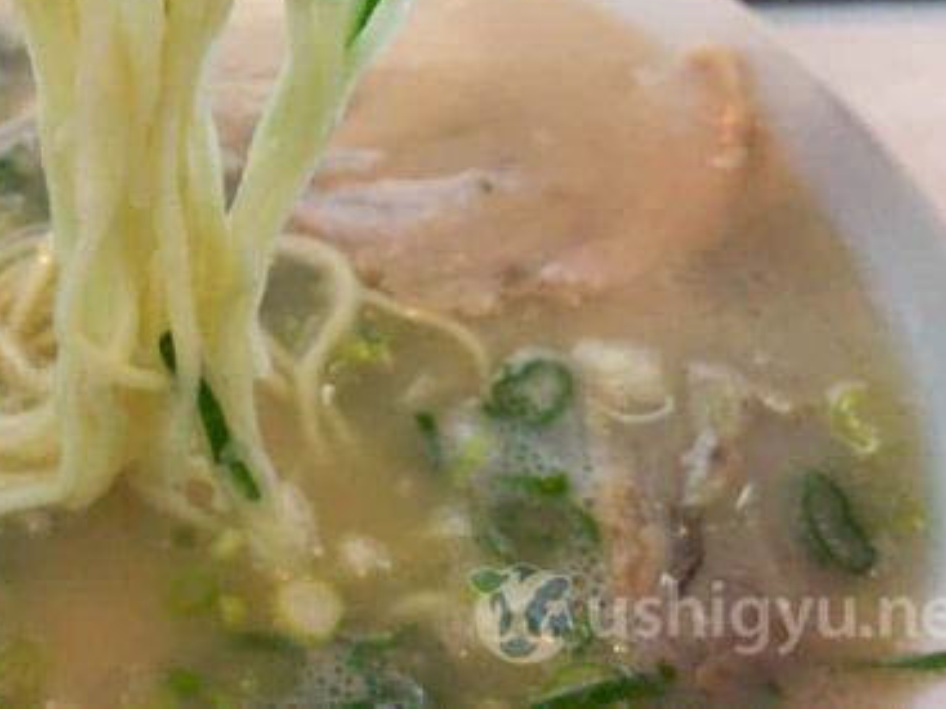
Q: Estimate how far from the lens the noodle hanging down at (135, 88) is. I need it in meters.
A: Looking through the camera, the noodle hanging down at (135, 88) is about 0.297 m away.
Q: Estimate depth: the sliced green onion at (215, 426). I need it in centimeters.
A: Along the camera's viewing axis, the sliced green onion at (215, 426) is 31.1 cm out.
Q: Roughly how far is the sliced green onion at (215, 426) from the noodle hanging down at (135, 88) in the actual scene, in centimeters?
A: The distance from the sliced green onion at (215, 426) to the noodle hanging down at (135, 88) is 4.7 cm.
